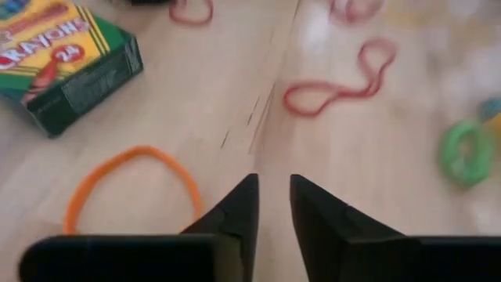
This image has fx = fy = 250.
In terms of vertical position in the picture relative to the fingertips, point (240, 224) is further down.
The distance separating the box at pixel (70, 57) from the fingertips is 12.8 cm.
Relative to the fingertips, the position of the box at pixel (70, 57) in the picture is higher.
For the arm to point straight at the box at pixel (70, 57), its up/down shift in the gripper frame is 5.3 cm up.
